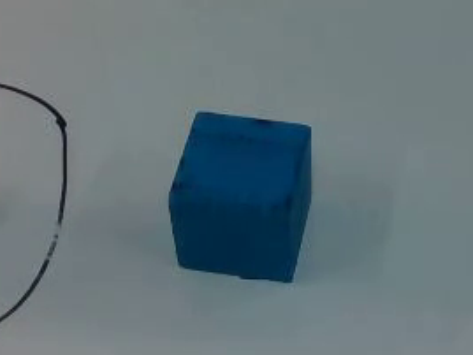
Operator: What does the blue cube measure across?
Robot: 58 millimeters
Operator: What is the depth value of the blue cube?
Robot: 417 millimeters
